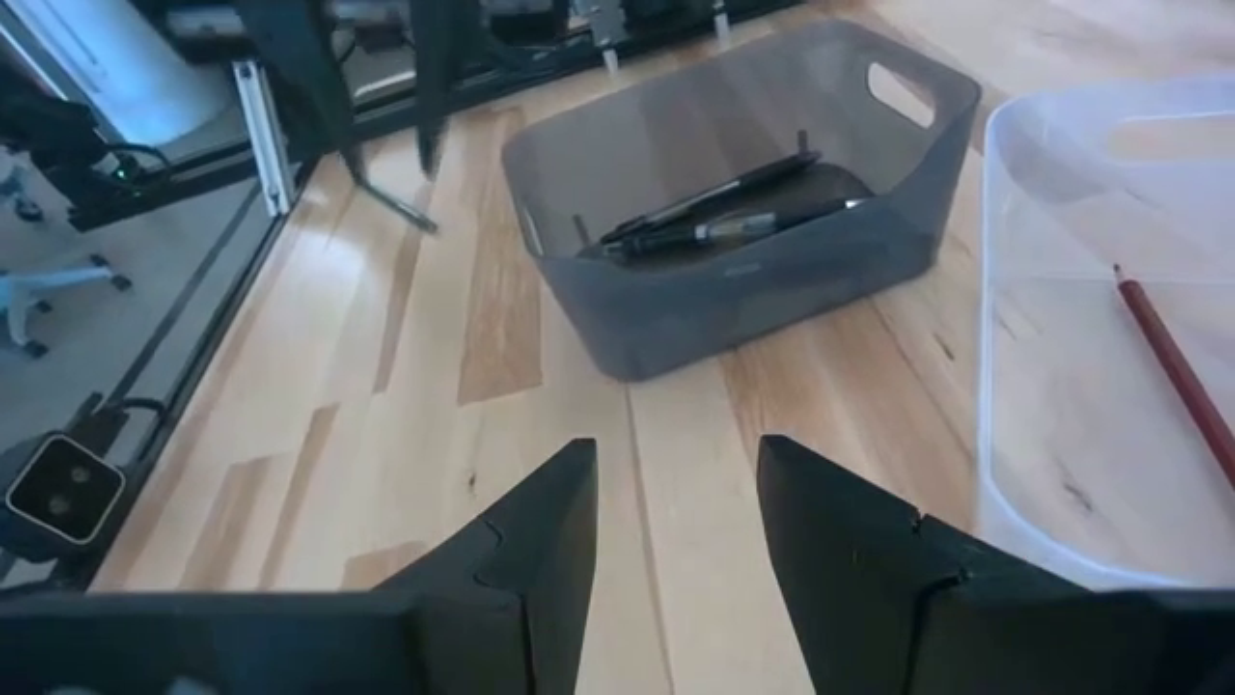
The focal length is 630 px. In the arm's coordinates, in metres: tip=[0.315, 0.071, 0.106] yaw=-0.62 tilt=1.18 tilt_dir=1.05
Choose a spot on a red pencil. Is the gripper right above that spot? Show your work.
Red pencil: at (1207, 416)
Going straight down, the gripper lands: below the image
Gap right in the image ≈ 0.168 m
Gap up in the image ≈ 0.073 m
Image right, in the arm's axes = (cos(yaw), sin(yaw)) = (cos(-0.62), sin(-0.62)) = (0.814, -0.581)
Image up, in the arm's axes = (-sin(yaw), cos(yaw)) = (0.581, 0.814)
Move = gap right × image right + gap up × image up = 0.168 × (0.814, -0.581) + 0.073 × (0.581, 0.814) = (0.179, -0.038) m
Goal = tip + move = (0.315, 0.071) + (0.179, -0.038) = (0.494, 0.033) m
Distance to move = √(0.179² + (-0.038)²) = 0.183 m
Lined up (within 0.02 m)? 0.183 ≥ 0.02, so no
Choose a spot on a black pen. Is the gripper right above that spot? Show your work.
Black pen: at (799, 161)
Going straight down, the gripper lands: below the image
Gap right in the image ≈ 0.075 m
Gap up in the image ≈ 0.293 m
Image right, in the arm's axes = (cos(yaw), sin(yaw)) = (cos(-0.62), sin(-0.62)) = (0.814, -0.581)
Image up, in the arm's axes = (-sin(yaw), cos(yaw)) = (0.581, 0.814)
Move = gap right × image right + gap up × image up = 0.075 × (0.814, -0.581) + 0.293 × (0.581, 0.814) = (0.231, 0.195) m
Goal = tip + move = (0.315, 0.071) + (0.231, 0.195) = (0.546, 0.266) m
Distance to move = √(0.231² + 0.195²) = 0.302 m
Lined up (within 0.02 m)? 0.302 ≥ 0.02, so no
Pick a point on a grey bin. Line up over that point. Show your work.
Grey bin: at (641, 147)
Going straight down, the gripper lands: below the image
Gap right in the image ≈ -0.020 m
Gap up in the image ≈ 0.299 m
Image right, in the arm's axes = (cos(yaw), sin(yaw)) = (cos(-0.62), sin(-0.62)) = (0.814, -0.581)
Image up, in the arm's axes = (-sin(yaw), cos(yaw)) = (0.581, 0.814)
Move = gap right × image right + gap up × image up = -0.020 × (0.814, -0.581) + 0.299 × (0.581, 0.814) = (0.157, 0.255) m
Goal = tip + move = (0.315, 0.071) + (0.157, 0.255) = (0.472, 0.326) m
Distance to move = √(0.157² + 0.255²) = 0.299 m
Lined up to begin with (within 0.02 m)? 0.299 ≥ 0.02, so no
